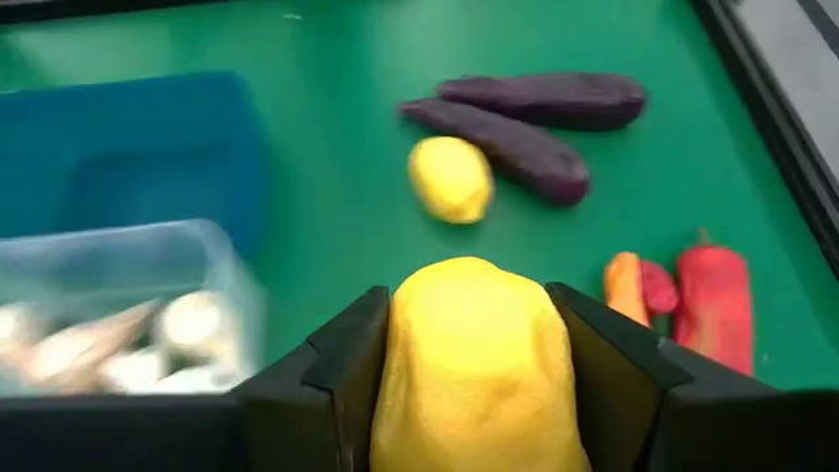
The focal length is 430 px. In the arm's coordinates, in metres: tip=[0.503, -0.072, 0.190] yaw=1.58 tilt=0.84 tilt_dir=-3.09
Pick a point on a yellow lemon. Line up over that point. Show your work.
Yellow lemon: at (476, 407)
Going straight down, the gripper lands at: (460, 310)
Offset right in the picture ~ 0.001 m
Offset up in the picture ~ -0.026 m
Picture right, in the arm's axes = (cos(yaw), sin(yaw)) = (cos(1.58), sin(1.58)) = (-0.009, 1.000)
Picture up, in the arm's axes = (-sin(yaw), cos(yaw)) = (-1.000, -0.009)
Move = offset right * picture right + offset up * picture up = 0.001 * (-0.009, 1.000) + (-0.026) * (-1.000, -0.009) = (0.026, 0.001) m
Goal = tip + move = (0.503, -0.072) + (0.026, 0.001) = (0.529, -0.071) m
Distance to move = sqrt(0.026**2 + 0.001**2) = 0.026 m
Lined up before moving (within 0.02 m)? 0.026 >= 0.02, so no
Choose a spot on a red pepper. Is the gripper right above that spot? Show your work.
Red pepper: at (712, 323)
Going straight down, the gripper lands at: (460, 310)
Offset right in the picture ~ 0.173 m
Offset up in the picture ~ 0.043 m (measured parallel to the ground, though from here the point appears below the landing spot)
Picture right, in the arm's axes = (cos(yaw), sin(yaw)) = (cos(1.58), sin(1.58)) = (-0.009, 1.000)
Picture up, in the arm's axes = (-sin(yaw), cos(yaw)) = (-1.000, -0.009)
Move = offset right * picture right + offset up * picture up = 0.173 * (-0.009, 1.000) + 0.043 * (-1.000, -0.009) = (-0.045, 0.173) m
Goal = tip + move = (0.503, -0.072) + (-0.045, 0.173) = (0.458, 0.101) m
Distance to move = sqrt((-0.045)**2 + 0.173**2) = 0.179 m
Lined up (within 0.02 m)? 0.179 >= 0.02, so no
